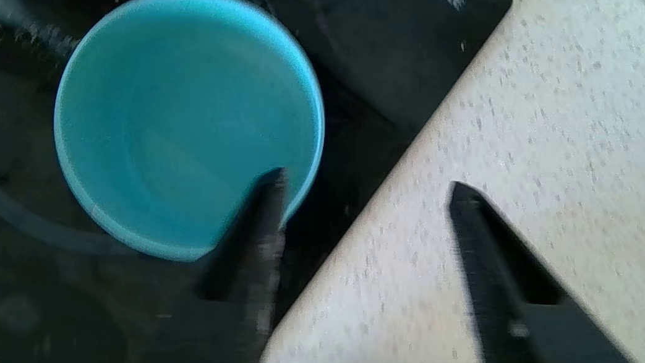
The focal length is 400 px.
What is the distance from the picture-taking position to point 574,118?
251 millimetres

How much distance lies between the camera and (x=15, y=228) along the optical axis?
8.65 inches

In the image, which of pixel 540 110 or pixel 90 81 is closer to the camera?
pixel 90 81

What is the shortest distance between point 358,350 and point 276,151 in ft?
0.425

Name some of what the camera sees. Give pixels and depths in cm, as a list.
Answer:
- teal bowl (180, 115): 20.8 cm
- hob (365, 42): 23.7 cm

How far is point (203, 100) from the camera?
209mm

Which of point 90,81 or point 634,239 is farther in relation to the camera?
point 634,239

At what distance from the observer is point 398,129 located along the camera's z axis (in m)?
0.238

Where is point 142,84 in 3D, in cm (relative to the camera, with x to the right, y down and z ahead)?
(-8.8, -4.7, 20.0)

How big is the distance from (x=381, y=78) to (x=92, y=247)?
0.628ft

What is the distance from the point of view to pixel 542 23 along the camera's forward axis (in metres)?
0.248

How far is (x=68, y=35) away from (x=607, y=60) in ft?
1.039

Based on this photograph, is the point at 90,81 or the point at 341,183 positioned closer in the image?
the point at 90,81

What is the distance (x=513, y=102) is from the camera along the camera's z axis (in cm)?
24.6

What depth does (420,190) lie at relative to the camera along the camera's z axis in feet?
0.792

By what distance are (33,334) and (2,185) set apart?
3.31 inches

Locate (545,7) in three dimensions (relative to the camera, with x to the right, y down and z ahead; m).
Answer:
(0.137, -0.107, 0.248)

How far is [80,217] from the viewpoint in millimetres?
224
